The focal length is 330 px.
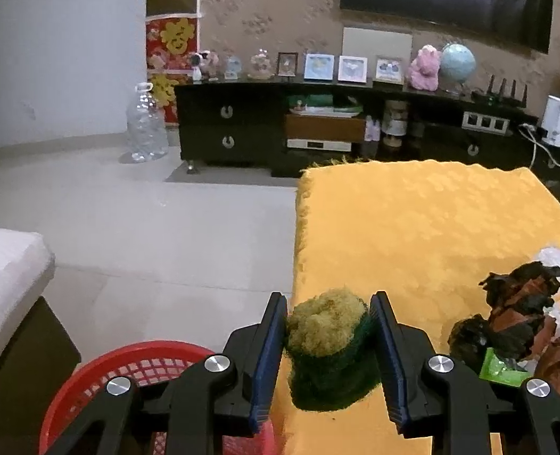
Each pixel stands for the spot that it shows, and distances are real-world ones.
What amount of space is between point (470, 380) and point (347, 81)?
1.430m

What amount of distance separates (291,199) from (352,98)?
556 mm

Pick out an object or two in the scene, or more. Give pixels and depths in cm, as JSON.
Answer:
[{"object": "green scrap", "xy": [501, 367], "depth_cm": 20.1}, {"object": "TV cabinet", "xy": [379, 135], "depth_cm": 157.6}]

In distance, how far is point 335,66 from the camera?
131.1 centimetres

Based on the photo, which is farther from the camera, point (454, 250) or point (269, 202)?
point (269, 202)

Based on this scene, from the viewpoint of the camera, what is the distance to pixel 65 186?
5.075 ft

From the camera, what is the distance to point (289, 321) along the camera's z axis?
0.109m

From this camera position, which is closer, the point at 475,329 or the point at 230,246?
the point at 475,329

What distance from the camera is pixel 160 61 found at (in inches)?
65.55

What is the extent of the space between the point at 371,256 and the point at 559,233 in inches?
14.71

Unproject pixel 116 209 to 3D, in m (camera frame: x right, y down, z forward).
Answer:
(-0.722, -0.076, 1.317)

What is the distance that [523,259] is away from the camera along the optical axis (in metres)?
0.382

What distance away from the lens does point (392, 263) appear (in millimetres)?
391

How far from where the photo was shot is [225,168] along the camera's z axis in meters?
1.602

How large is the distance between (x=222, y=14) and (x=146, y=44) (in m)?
0.492

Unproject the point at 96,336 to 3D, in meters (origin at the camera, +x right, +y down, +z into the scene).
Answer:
(-0.507, 0.291, 0.760)

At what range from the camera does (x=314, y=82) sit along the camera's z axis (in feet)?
4.238

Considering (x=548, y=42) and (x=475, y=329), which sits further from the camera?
(x=548, y=42)
